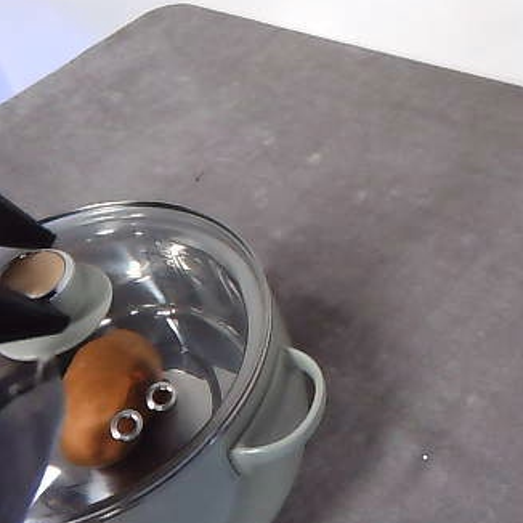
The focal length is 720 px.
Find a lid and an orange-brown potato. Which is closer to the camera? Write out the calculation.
Lid: pixel (186, 279), depth: about 50.5 cm
Orange-brown potato: pixel (111, 371), depth: about 45.1 cm
Compare the depths: 45.1 < 50.5
Closer to the camera: orange-brown potato
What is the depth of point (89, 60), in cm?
95.7
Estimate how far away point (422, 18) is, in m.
0.804
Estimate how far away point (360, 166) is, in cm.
72.1
